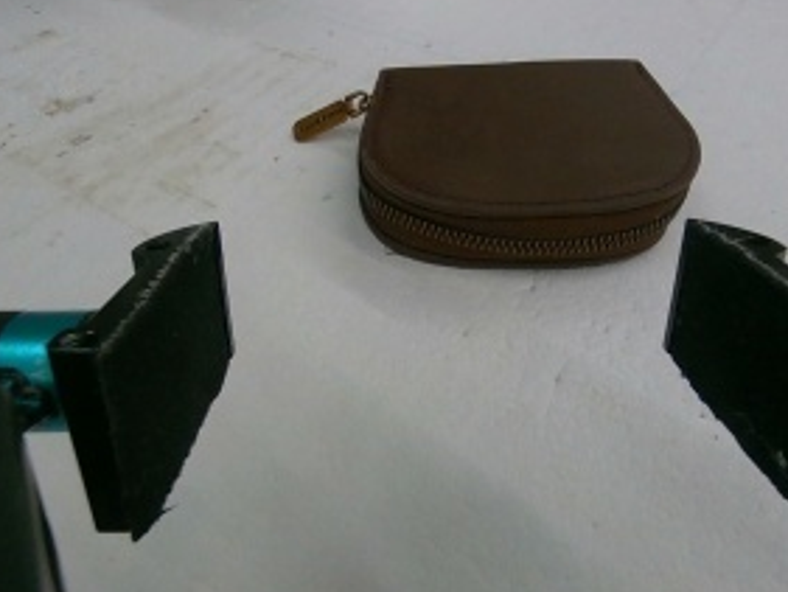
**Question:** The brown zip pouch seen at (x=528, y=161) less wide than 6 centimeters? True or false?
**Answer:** False.

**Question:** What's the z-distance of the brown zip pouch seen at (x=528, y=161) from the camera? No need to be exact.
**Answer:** 18 centimeters.

